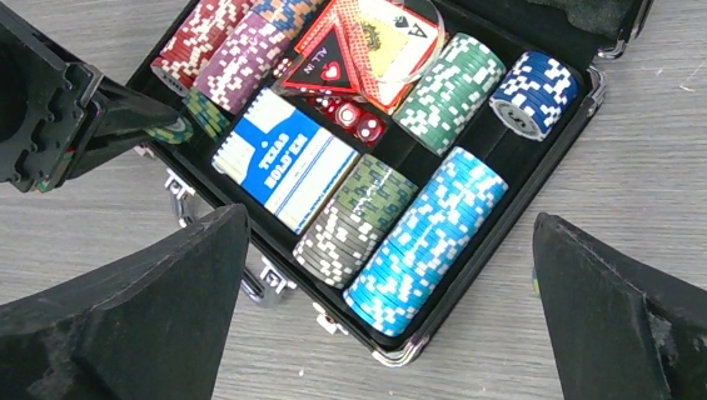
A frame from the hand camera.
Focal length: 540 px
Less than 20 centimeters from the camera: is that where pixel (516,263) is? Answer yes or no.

No.

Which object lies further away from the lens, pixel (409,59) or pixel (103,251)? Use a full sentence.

As for pixel (409,59) and pixel (103,251), the farther away is pixel (103,251).

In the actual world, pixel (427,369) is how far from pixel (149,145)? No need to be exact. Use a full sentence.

As the crow flies, pixel (427,369) to pixel (149,145) is 25 centimeters.

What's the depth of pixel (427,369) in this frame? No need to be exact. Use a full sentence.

The distance from the camera to pixel (427,369) is 33 centimeters.

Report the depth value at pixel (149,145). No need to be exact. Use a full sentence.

From the viewpoint of this photo, pixel (149,145) is 40 centimeters away.

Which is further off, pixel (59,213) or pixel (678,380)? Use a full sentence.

Measured from the camera, the farther of pixel (59,213) and pixel (678,380) is pixel (59,213).

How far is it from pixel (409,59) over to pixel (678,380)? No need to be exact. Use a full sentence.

The actual distance between pixel (409,59) and pixel (678,380) is close to 29 centimeters.

